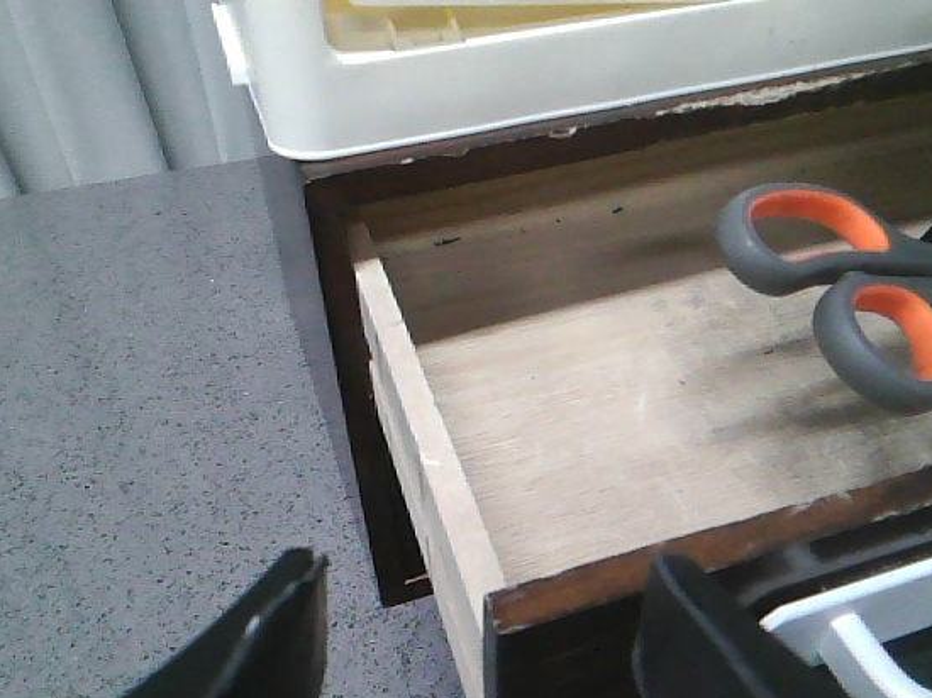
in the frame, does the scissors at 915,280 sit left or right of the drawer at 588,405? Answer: right
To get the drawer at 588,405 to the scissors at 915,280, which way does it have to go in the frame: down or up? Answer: up
